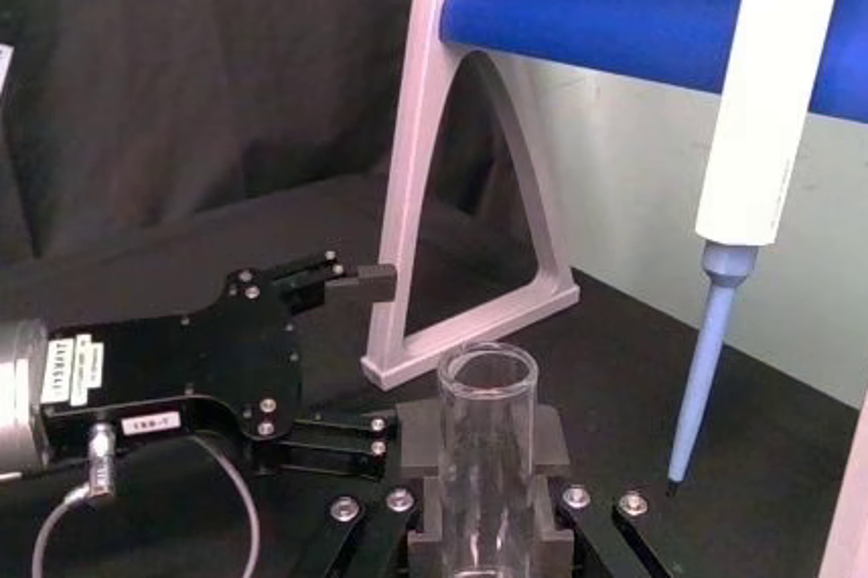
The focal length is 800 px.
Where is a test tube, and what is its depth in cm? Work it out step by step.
Pixel: (487, 376)
Endpoints: (441, 468), (532, 468)
Apparent size = 532 - 441 = 91 px
Actual size ~ 1.6 cm
Distance = focal length * actual size / apparent size = 800 * 1.6 / 91 = 14.1 cm
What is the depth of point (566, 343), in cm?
53.0
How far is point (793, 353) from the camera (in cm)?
82.3
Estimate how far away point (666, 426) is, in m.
0.447
